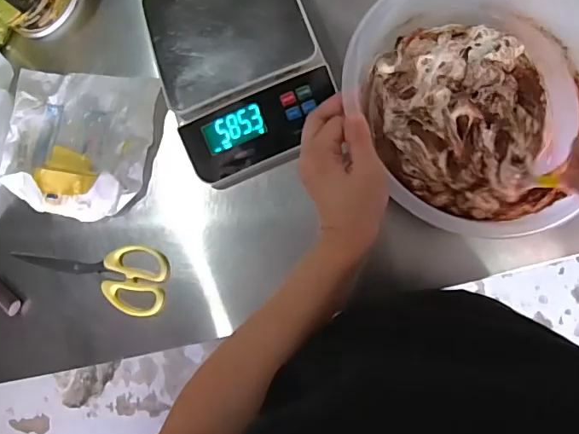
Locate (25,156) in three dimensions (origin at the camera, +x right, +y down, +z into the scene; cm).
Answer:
(-29.9, -7.0, 53.0)

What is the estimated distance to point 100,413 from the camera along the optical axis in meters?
1.437

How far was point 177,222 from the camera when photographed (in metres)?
1.710

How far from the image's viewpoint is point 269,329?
362 millimetres

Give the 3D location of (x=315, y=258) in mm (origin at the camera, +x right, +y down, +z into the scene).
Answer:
(19, 30, 385)

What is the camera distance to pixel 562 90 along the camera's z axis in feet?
1.484

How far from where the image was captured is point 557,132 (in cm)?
46.5

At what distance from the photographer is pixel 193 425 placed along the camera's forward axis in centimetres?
33.1

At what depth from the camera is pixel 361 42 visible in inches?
16.42

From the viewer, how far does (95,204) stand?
20.28 inches

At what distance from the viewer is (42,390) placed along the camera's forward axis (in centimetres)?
149.8

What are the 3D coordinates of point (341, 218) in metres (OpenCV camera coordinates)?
(0.039, 0.001, 0.390)
